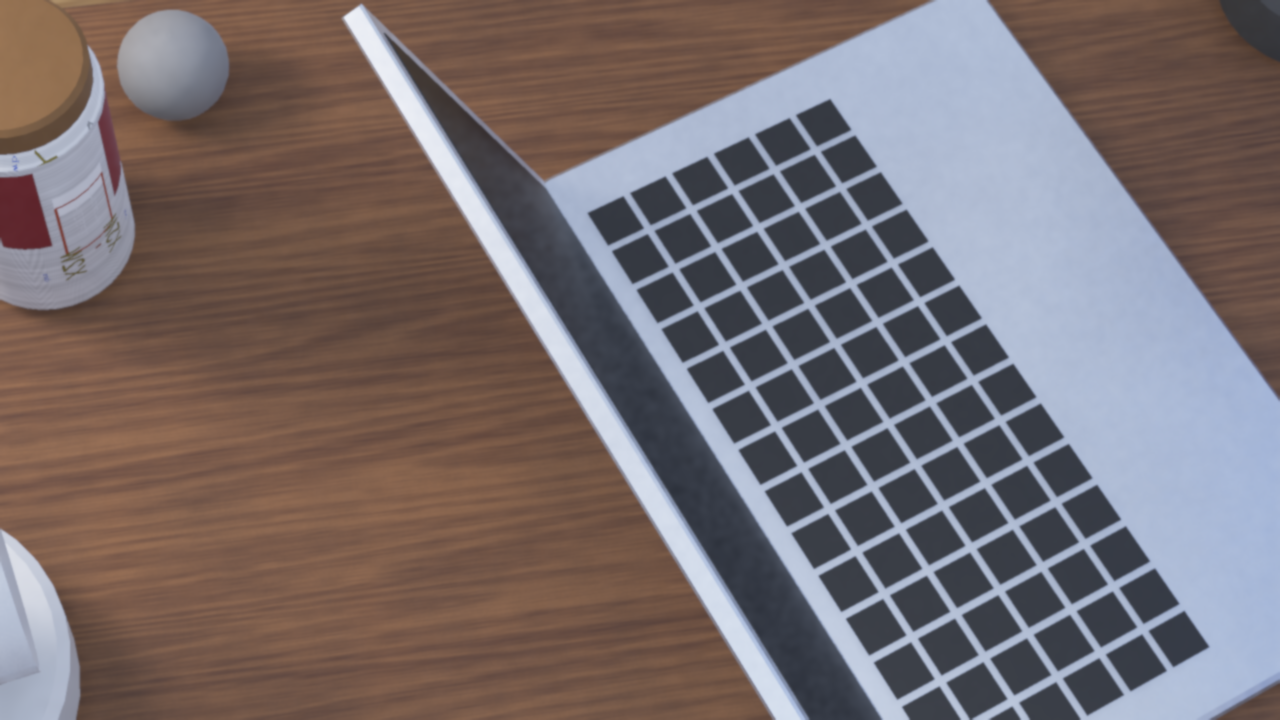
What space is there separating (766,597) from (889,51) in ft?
0.990

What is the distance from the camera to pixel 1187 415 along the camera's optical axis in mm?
1008

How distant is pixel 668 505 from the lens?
0.791m

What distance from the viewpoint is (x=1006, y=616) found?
967mm

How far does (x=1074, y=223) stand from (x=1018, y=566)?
0.149 metres

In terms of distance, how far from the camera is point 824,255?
1028 mm

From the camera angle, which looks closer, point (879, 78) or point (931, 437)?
point (931, 437)

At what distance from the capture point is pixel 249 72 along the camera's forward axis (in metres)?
1.063

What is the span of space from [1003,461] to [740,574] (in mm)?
195

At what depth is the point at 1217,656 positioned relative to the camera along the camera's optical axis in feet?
3.169

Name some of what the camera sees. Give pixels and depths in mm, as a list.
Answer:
- ball [173,65]: 1016 mm

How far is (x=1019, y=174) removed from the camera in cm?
105.1

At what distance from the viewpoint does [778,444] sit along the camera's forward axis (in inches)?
39.02

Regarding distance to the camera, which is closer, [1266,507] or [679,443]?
[679,443]

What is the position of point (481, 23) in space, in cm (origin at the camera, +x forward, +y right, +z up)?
(108.0, -6.4, 13.7)

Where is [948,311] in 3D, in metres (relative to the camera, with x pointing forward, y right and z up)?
(1.020, 0.118, 0.019)

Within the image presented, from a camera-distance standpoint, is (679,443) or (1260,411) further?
(1260,411)

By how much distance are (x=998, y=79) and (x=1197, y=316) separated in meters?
0.127
